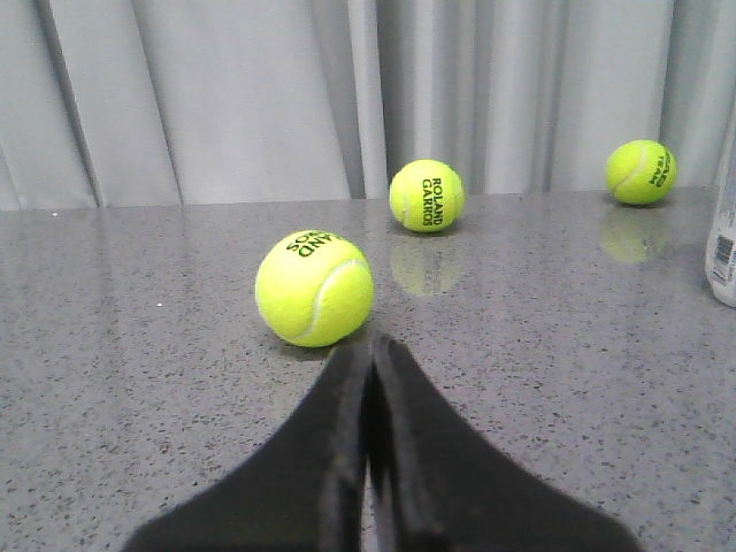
Q: The surface at (649, 63) is how far from the surface at (587, 266), in cm?
A: 29.8 cm
Q: Identify whichever of the surface at (587, 266) and the surface at (672, 194) lies farther from the camera.
A: the surface at (672, 194)
Q: Which of these two is further from the camera: the surface at (558, 385), the surface at (649, 63)?
A: the surface at (649, 63)
Q: camera to the surface at (35, 46) distance pls
(Unit: cm)
A: 59.7 cm
Q: How much distance separates the camera from the surface at (306, 228), in cm?
A: 56.4 cm
Q: Tell me the distance from the viewpoint to the surface at (254, 59). (Unit: cm)
A: 60.8 cm
Q: Distance, the surface at (306, 228) to the surface at (254, 59), in cm?
A: 19.8 cm
